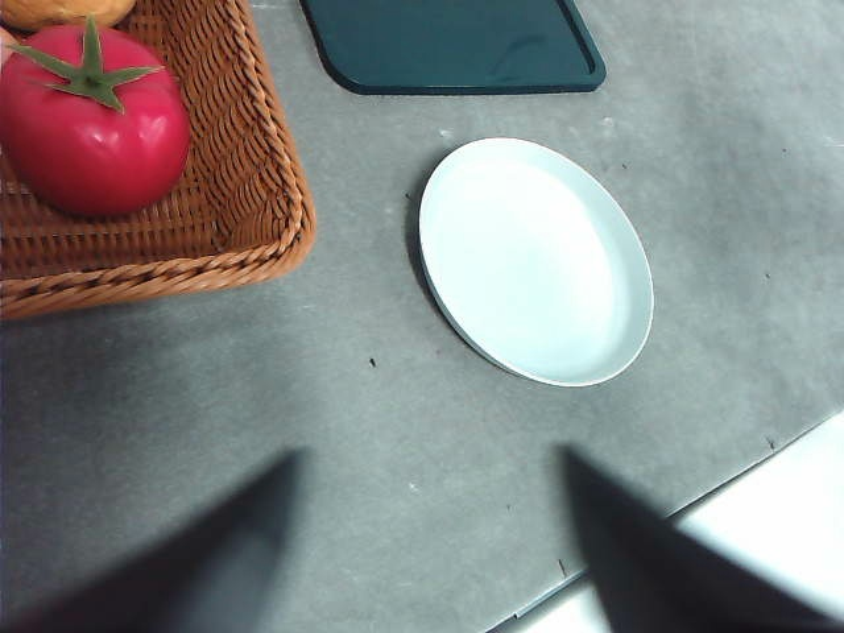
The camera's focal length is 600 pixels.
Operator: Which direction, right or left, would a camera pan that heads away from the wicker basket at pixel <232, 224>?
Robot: Right
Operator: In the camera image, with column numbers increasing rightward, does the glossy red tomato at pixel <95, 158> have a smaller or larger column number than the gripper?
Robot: Smaller
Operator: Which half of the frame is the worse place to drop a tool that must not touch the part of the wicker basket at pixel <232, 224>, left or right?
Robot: Left
